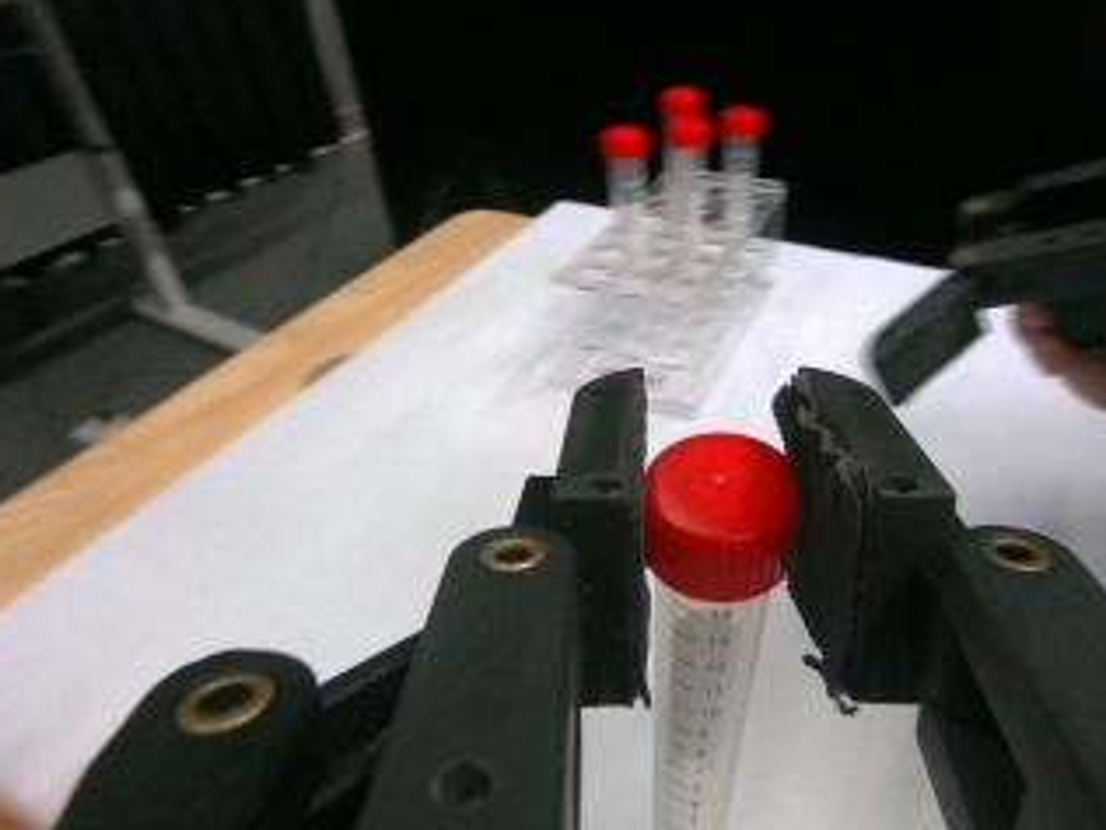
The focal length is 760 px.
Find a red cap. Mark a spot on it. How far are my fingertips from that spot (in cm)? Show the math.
Where the fingertips would meet: at (712, 461), depth ≈ 11.4 cm
Red cap: at (722, 488), depth ≈ 9.0 cm
Ahead = object depth − fingertip depth = 9.0 − 11.4 = -2.4 cm
Right of the fingertips ≈ -0.1 cm
Down from the fingertips ≈ 0.2 cm
Straight-line distance = √(ahead² + right² + down²) = √((-2.4)² + (-0.1)² + 0.2²) = 2.4 cm
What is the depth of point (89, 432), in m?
1.38
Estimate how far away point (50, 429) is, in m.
1.41
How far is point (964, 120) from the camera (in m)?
0.91
